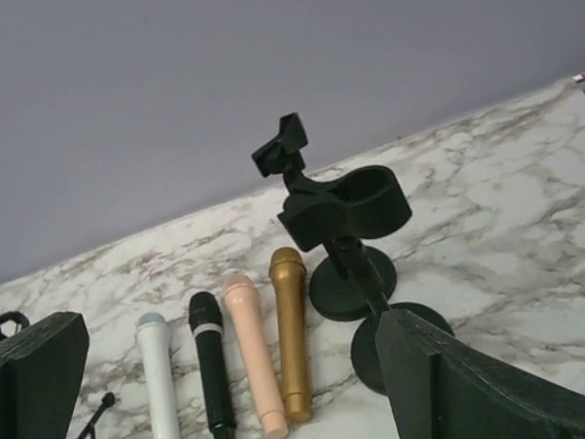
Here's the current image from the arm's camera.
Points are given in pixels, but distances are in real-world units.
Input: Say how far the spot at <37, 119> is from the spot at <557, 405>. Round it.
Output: approx 87 cm
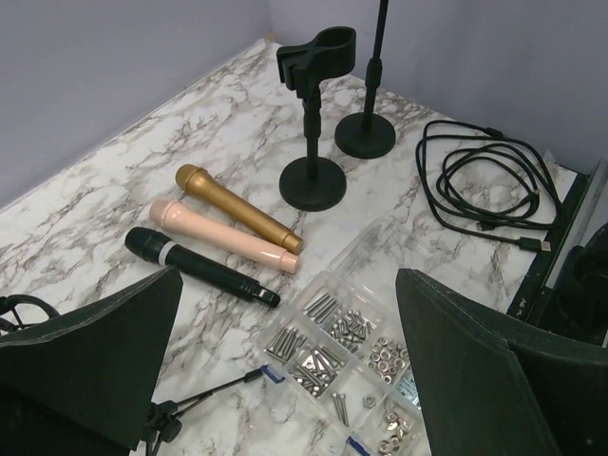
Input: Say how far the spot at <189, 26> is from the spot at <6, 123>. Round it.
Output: approx 36 cm
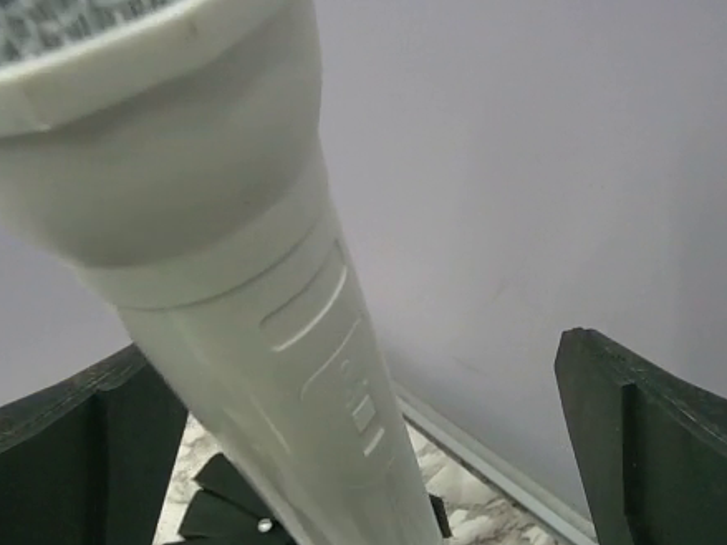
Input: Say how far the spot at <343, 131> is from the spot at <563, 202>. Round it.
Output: approx 16 cm
